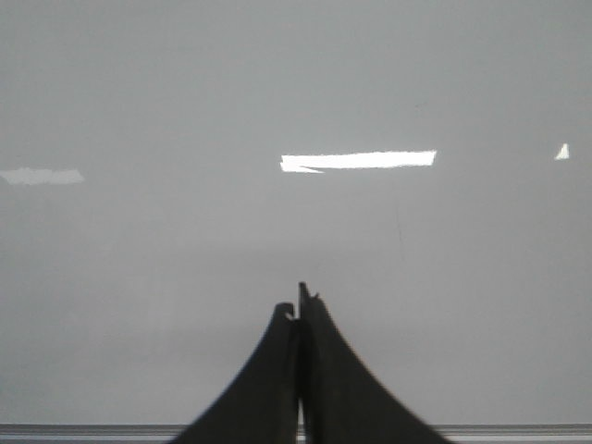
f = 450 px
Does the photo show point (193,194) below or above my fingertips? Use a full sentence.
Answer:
In the photo, point (193,194) is above the fingertips.
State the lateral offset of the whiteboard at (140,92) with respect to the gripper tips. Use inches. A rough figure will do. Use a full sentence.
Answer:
The side-to-side move that centers the gripper on the whiteboard at (140,92) is 5 in left.
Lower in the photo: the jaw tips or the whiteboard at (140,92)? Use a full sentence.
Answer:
The jaw tips are lower in the photo.
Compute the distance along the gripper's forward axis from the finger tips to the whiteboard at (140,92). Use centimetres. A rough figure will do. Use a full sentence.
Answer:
In the gripper's forward direction, the gap from the tips to the whiteboard at (140,92) measures 27 cm.
